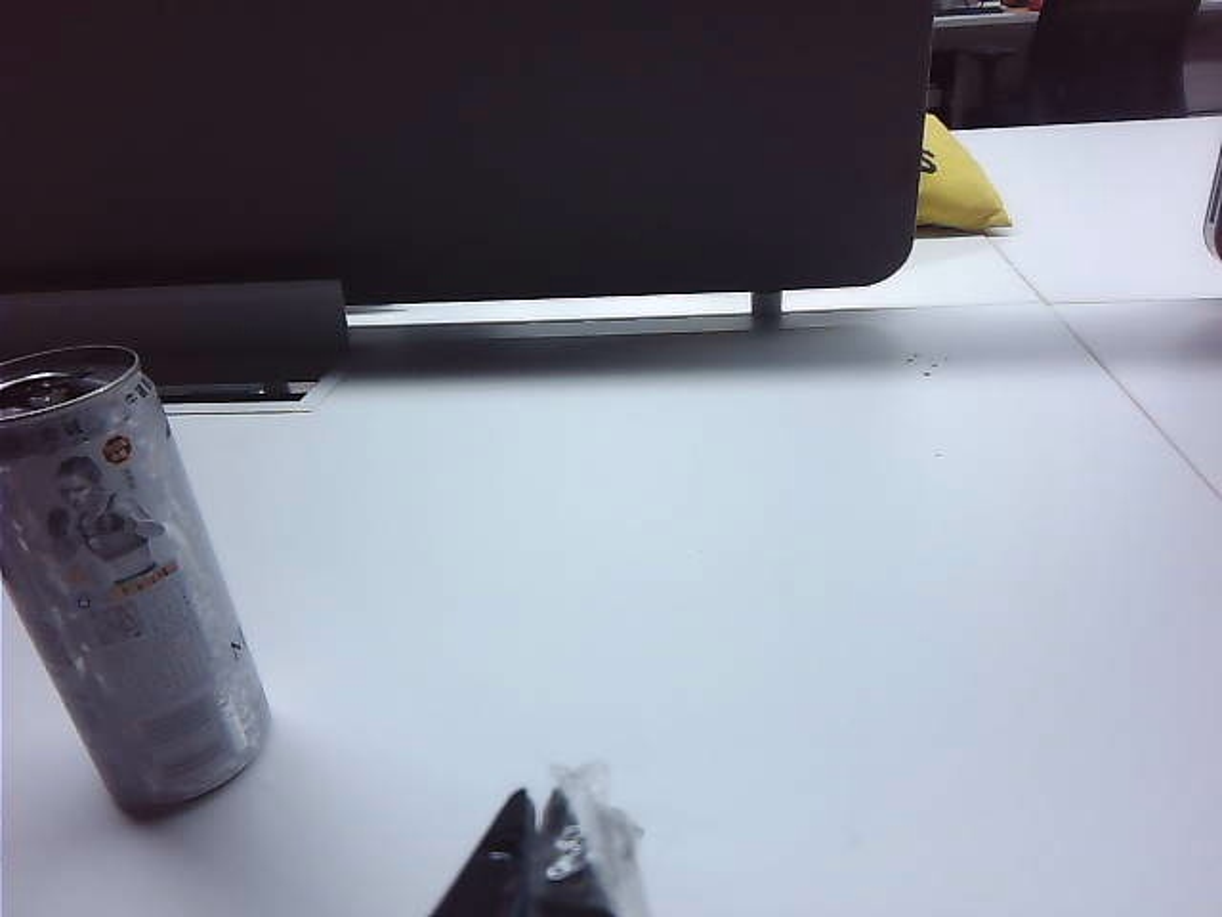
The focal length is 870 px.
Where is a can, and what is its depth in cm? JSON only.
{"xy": [126, 575], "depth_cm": 25.2}
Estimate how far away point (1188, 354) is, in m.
0.545
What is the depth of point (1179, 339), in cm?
56.7
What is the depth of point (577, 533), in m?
0.418
